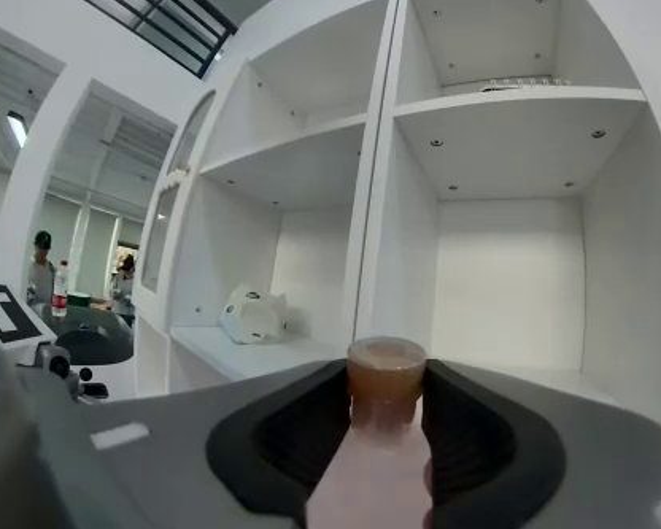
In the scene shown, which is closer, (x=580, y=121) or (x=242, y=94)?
(x=580, y=121)

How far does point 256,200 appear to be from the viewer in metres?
0.61

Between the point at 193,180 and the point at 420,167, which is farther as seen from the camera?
the point at 193,180

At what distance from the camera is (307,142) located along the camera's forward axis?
0.32 meters

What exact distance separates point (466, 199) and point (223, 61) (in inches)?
93.51

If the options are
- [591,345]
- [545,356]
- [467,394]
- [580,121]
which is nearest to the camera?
[467,394]

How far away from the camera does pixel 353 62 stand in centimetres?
46.0

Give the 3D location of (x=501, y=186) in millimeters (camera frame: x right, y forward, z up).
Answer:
(264, 302, 124)

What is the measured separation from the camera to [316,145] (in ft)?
1.05

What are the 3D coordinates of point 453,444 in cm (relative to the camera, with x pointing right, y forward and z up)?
(3.8, 6.5, -6.3)

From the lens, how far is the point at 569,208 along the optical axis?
26.5 centimetres

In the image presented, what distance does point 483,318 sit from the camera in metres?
0.34

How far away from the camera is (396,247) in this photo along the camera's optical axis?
0.792ft

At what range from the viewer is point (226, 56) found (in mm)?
1659

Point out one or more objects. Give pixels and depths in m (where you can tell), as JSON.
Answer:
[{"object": "small bottle", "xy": [369, 491]}, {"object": "white shelving", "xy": [509, 188], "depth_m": 0.301}]

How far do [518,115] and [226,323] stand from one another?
58.5cm

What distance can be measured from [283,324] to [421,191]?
366 mm

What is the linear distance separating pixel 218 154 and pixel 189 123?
26.6 centimetres
